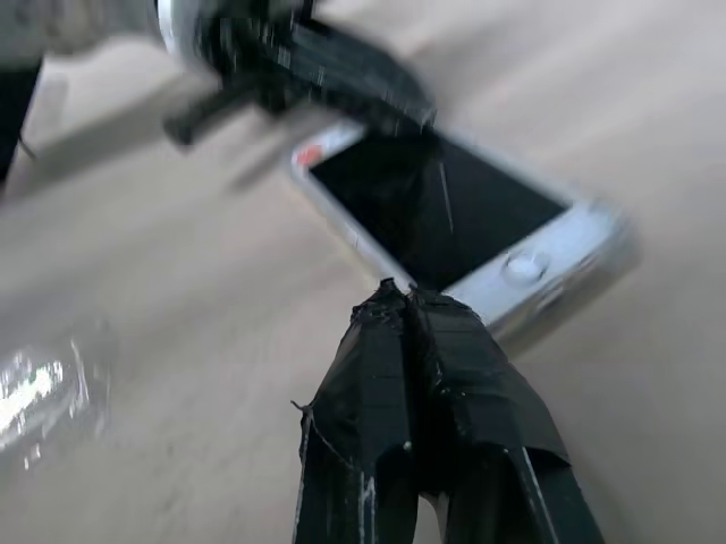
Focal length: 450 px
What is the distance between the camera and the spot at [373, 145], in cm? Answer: I'd say 16.5 centimeters.
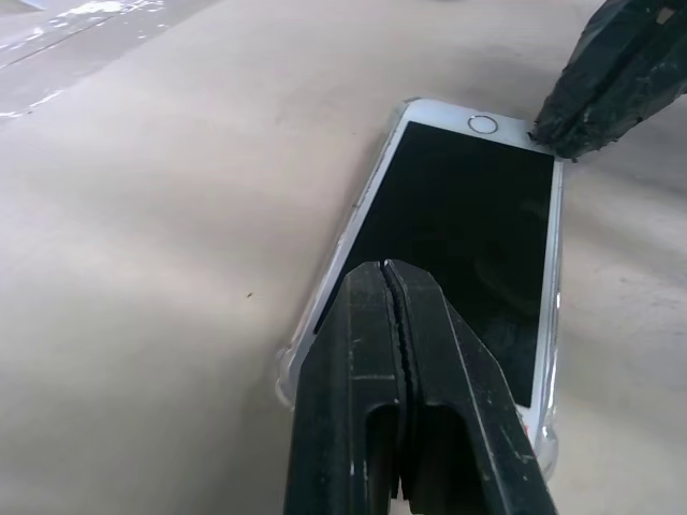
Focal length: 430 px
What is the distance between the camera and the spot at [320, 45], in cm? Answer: I'd say 19.6 centimeters.
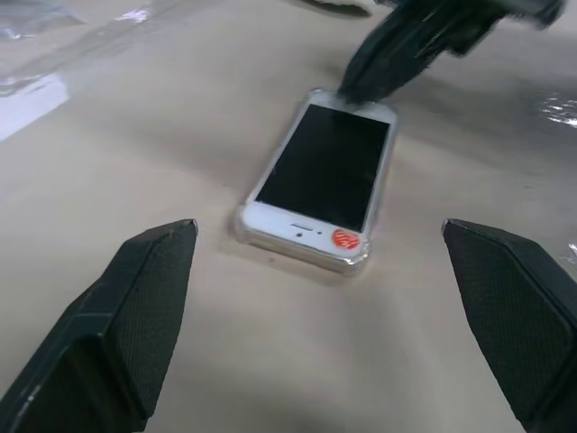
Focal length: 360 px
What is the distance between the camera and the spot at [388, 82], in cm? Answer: I'd say 19.6 centimeters.
